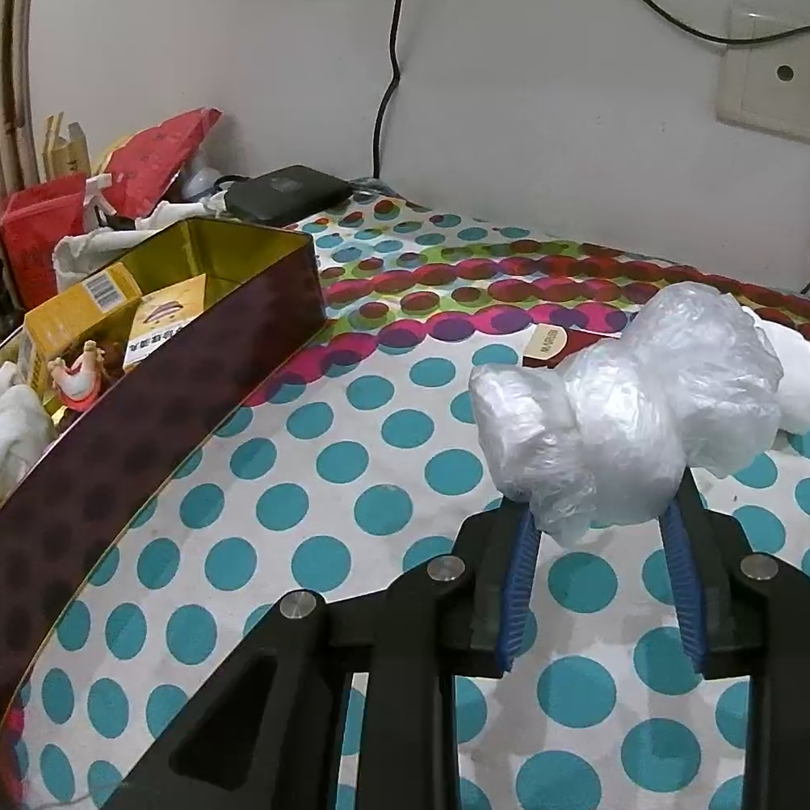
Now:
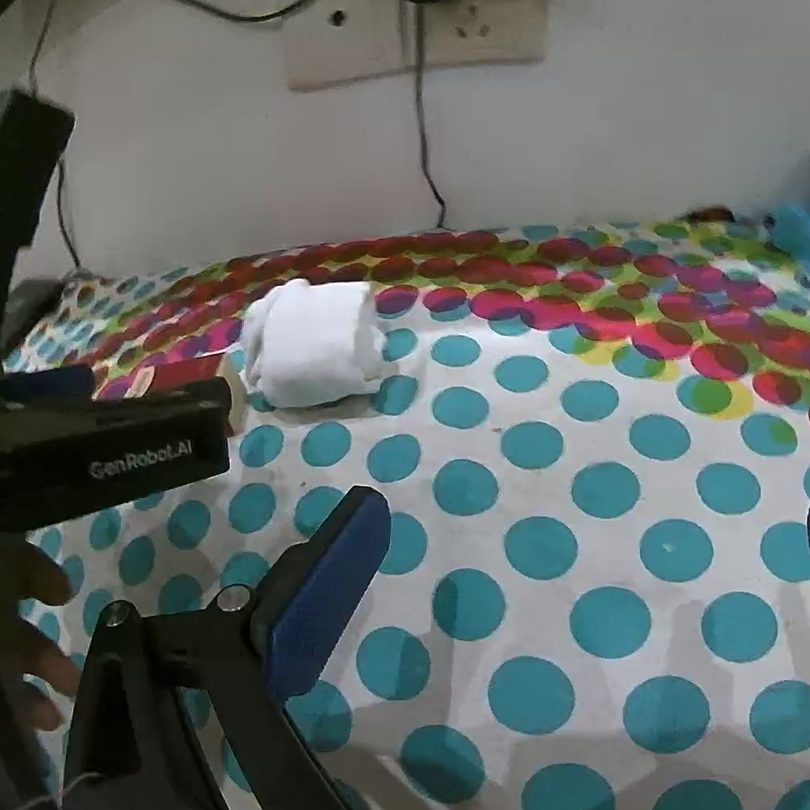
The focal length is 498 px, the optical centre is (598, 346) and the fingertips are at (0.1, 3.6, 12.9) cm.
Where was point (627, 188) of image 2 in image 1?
out of view
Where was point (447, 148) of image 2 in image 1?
out of view
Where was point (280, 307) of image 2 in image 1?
[769, 333]
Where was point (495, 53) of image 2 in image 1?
out of view
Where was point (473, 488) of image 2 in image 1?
out of view
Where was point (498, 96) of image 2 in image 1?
out of view
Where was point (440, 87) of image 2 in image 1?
out of view
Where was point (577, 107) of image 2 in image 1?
out of view
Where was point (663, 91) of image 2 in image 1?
out of view
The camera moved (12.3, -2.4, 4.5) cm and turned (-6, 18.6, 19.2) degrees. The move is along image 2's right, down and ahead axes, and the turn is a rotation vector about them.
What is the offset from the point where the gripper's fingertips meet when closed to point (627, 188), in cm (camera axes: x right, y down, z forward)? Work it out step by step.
In image 1: out of view, so can't triangulate
Depth by eye ≈ 33.6 cm
Right of the camera ≈ 2.0 cm
Down from the camera ≈ -11.1 cm
From the fingertips = (right, down, depth) - fingertips = (2.0, -11.1, 33.6) - (0.1, 3.6, 12.9) = (1.9, -14.7, 20.7) cm
If I closed now, would that point be between the fingertips? no
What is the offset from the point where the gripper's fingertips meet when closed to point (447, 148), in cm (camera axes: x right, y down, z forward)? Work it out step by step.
In image 1: out of view, so can't triangulate
Depth by eye ≈ 30.0 cm
Right of the camera ≈ -10.0 cm
Down from the camera ≈ -13.1 cm
From the fingertips = (right, down, depth) - fingertips = (-10.0, -13.1, 30.0) - (0.1, 3.6, 12.9) = (-10.1, -16.7, 17.1) cm
If I closed now, would that point be between the fingertips? no
